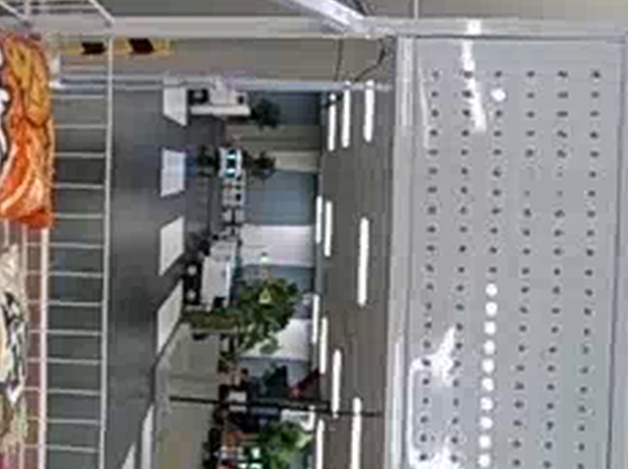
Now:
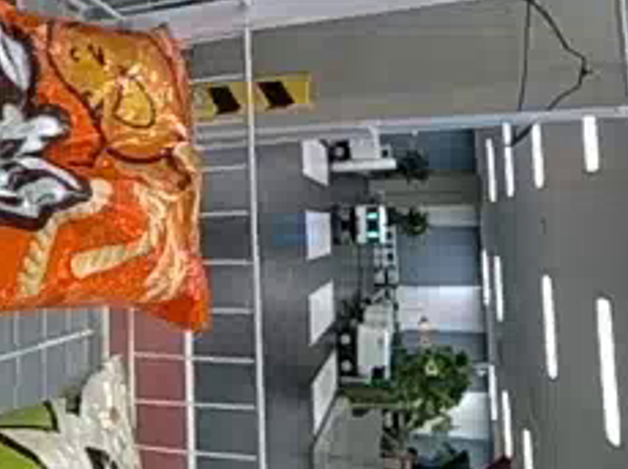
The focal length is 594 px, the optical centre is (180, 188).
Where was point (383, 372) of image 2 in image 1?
[223, 301]
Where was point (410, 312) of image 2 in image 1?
[254, 248]
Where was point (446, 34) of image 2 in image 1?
hidden
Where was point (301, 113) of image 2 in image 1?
[161, 61]
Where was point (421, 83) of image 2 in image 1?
[265, 46]
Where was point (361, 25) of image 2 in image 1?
out of view
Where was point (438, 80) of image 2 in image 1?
[279, 46]
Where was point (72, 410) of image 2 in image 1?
out of view
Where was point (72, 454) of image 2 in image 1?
out of view
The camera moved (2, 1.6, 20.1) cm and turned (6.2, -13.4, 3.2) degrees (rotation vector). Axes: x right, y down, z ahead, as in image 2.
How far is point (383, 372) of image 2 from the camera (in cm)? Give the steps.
Match in image 1: (223, 301)
Lens distortion: small
Without the rotation = (223, 301) rotated by (-6.2, 13.4, -3.2) degrees = (380, 370)
Shift in x = 380 - 383 = -3 px, too small to triangulate
Estimated depth ~ 728.0 cm
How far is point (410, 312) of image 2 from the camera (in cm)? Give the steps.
Match in image 1: (254, 248)
Lens distortion: small
Without the rotation = (254, 248) rotated by (-6.2, 13.4, -3.2) degrees = (410, 311)
Shift in y = 311 - 312 = -1 px, too small to triangulate
Estimated depth ~ 803.4 cm
